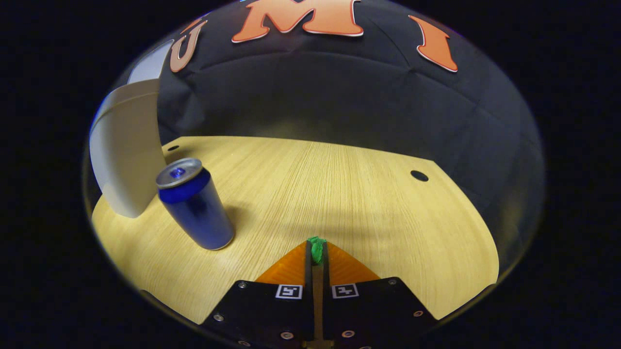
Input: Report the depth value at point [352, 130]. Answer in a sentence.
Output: From where the picture was taken, point [352, 130] is about 38.3cm away.
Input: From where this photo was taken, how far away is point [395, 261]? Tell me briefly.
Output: The camera depth at point [395, 261] is 14.6cm.
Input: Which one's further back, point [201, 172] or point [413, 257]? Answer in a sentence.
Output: Of the pair point [201, 172] and point [413, 257], the one farther out is point [413, 257].
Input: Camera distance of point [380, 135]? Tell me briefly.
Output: By my estimate, point [380, 135] is 37.9cm from the camera.
